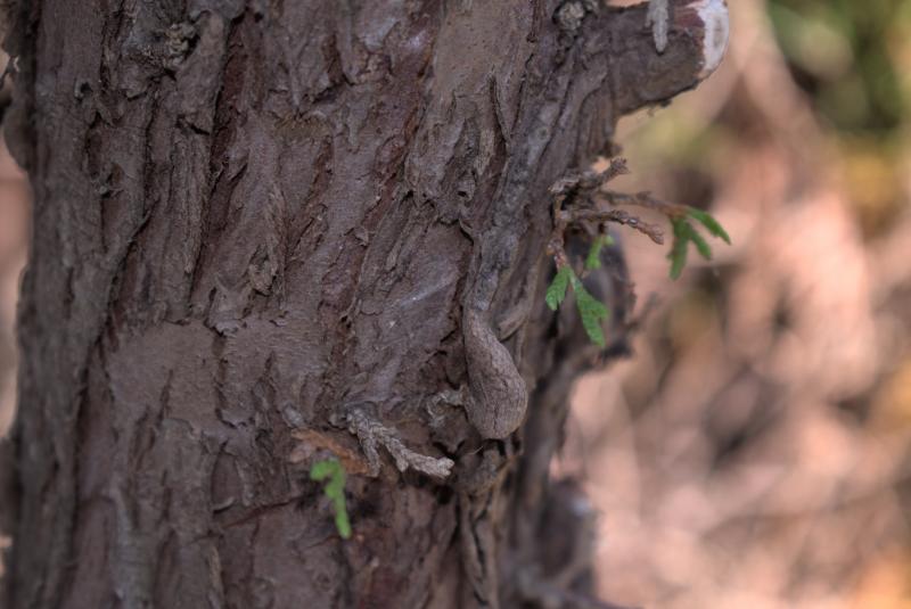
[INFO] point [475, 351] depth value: 29.2 centimeters.
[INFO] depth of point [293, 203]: 28.7 centimeters.
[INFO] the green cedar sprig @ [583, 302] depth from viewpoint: 30.5 centimeters.
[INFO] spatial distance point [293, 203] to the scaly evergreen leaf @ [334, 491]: 6.6 centimeters.
